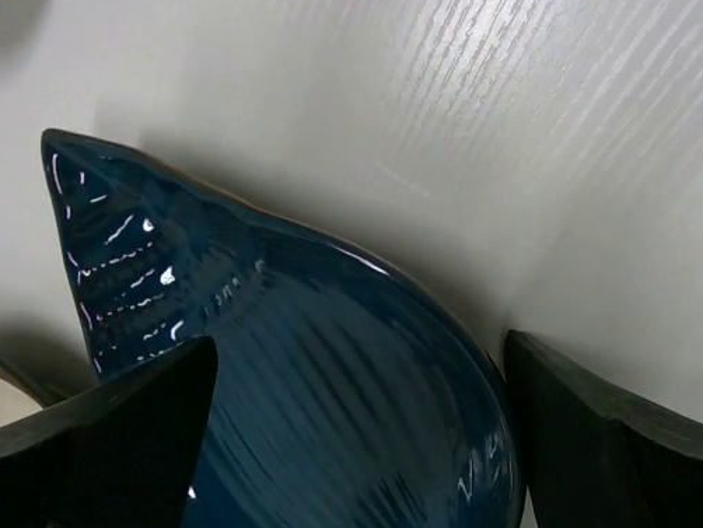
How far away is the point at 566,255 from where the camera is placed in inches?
5.39

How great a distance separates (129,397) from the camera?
4.01 inches

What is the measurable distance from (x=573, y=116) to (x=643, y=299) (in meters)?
0.05

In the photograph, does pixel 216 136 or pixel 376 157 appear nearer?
pixel 376 157

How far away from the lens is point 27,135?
0.23 meters

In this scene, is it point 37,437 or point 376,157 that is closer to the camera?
point 37,437

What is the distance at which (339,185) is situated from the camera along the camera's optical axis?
0.16m

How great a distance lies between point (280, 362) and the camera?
157mm

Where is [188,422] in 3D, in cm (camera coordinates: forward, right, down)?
(12.9, -3.8, 3.7)

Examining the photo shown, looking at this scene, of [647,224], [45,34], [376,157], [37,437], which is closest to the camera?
[37,437]

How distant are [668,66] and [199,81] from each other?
13.3 centimetres

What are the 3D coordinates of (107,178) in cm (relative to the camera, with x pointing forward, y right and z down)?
(16.7, -7.2, -2.5)

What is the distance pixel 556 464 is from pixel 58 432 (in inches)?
3.44

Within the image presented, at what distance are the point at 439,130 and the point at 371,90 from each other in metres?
0.02

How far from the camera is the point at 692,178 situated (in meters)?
0.12

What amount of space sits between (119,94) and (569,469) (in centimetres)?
18.3

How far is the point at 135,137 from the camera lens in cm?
19.9

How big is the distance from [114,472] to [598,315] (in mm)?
113

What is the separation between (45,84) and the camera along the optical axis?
21.4cm

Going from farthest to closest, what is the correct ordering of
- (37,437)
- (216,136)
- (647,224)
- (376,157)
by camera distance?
(216,136) → (376,157) → (647,224) → (37,437)

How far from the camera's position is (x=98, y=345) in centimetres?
18.7

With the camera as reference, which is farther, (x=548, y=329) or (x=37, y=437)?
(x=548, y=329)

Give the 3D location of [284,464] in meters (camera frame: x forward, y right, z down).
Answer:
(0.169, -0.020, 0.061)
